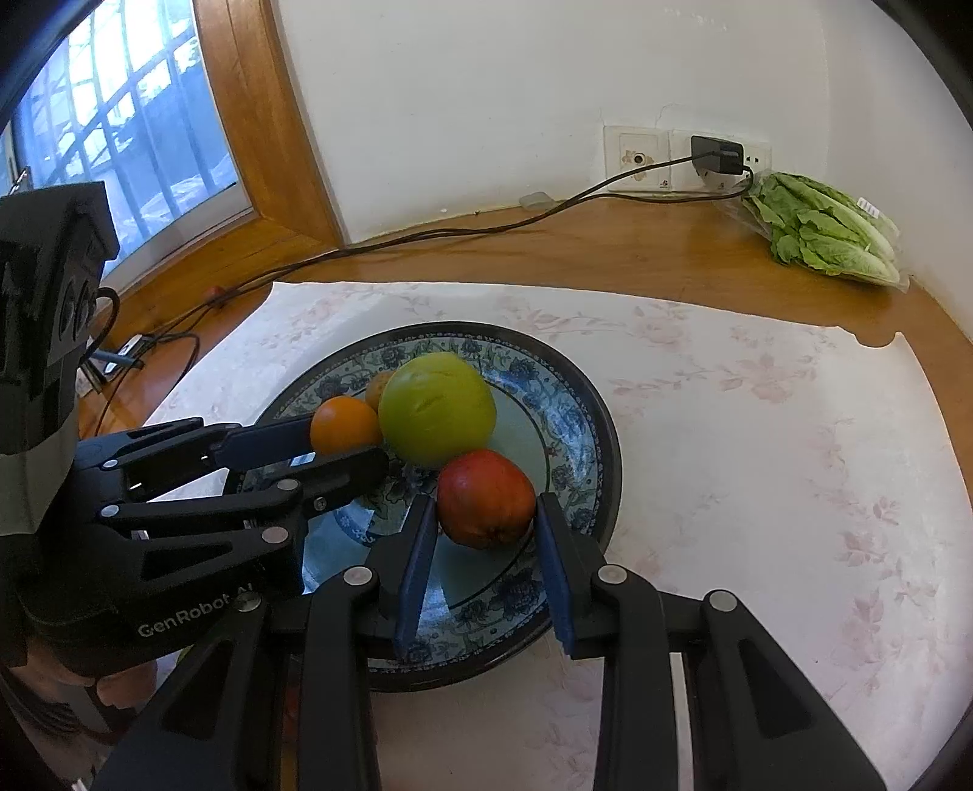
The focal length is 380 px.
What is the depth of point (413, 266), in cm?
32.8
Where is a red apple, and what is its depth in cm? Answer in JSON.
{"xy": [484, 501], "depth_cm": 11.0}
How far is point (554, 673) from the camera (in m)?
0.097
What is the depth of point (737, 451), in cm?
13.8
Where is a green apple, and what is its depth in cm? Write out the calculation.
Position in the image: (437, 410)
Opposite edges: (381, 432), (487, 385)
Size in the image = √((487 − 381)² + (432 − 385)²) = 116 px
Physical size ≈ 4.2 cm
Depth = focal length × physical size / size in the image = 380 × 4.2 / 116 = 13.8 cm
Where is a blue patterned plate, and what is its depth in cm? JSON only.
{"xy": [484, 608], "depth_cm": 10.9}
